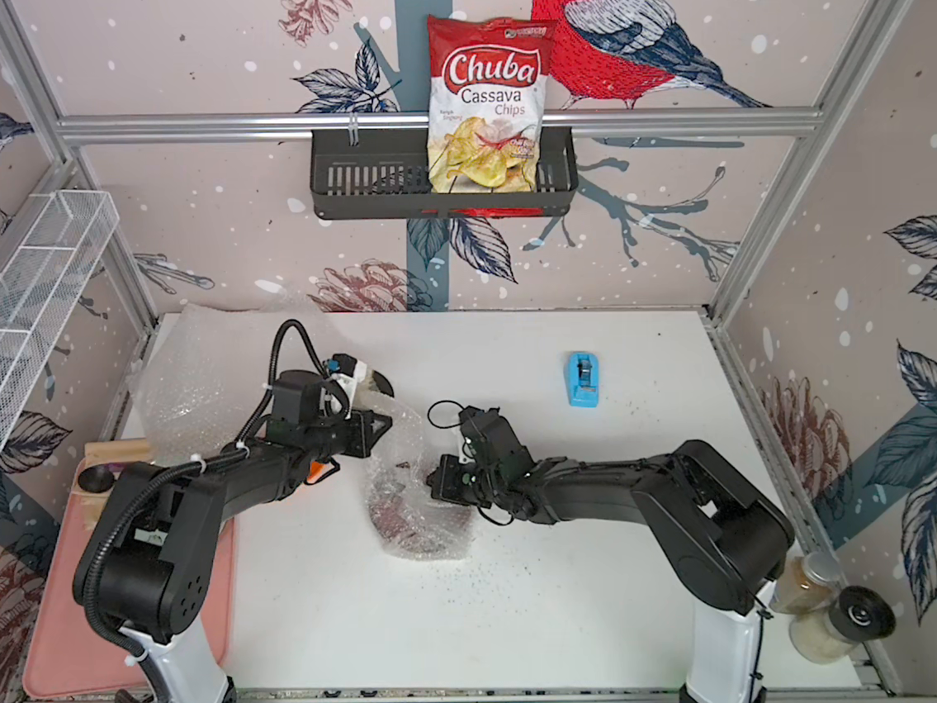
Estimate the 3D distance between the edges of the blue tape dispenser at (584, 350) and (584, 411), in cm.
11.2
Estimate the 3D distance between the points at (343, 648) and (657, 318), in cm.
86.8
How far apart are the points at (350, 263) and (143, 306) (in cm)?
43.4
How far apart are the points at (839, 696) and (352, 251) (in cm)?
101.4
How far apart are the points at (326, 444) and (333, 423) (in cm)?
3.3
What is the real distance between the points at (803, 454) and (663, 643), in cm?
44.3
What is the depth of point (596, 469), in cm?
64.6
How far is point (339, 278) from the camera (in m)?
1.214
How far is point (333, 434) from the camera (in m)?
0.830
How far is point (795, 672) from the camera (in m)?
0.806
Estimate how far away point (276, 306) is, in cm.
123.8
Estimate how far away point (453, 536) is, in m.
0.879
